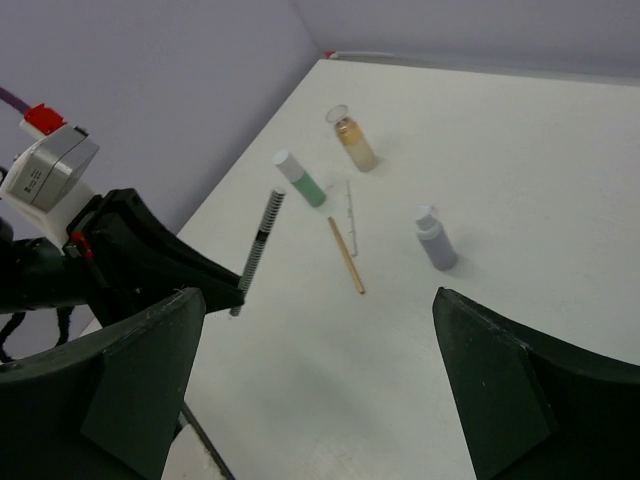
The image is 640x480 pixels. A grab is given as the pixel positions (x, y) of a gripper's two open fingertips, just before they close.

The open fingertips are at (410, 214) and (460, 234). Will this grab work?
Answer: Yes

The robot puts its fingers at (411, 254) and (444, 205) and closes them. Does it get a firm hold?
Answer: Yes

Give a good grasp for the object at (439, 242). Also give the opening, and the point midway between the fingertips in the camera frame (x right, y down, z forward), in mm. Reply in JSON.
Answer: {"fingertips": [[411, 241], [450, 221]], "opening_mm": 49, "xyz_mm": [129, -7, 446]}

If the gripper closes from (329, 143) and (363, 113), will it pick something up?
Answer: Yes

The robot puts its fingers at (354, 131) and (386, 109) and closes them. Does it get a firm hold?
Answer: No

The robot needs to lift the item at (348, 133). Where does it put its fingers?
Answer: [[330, 138], [361, 118]]

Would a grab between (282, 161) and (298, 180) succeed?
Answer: Yes

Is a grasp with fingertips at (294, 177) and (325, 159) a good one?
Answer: No

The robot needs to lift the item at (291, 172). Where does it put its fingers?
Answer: [[279, 180], [304, 158]]

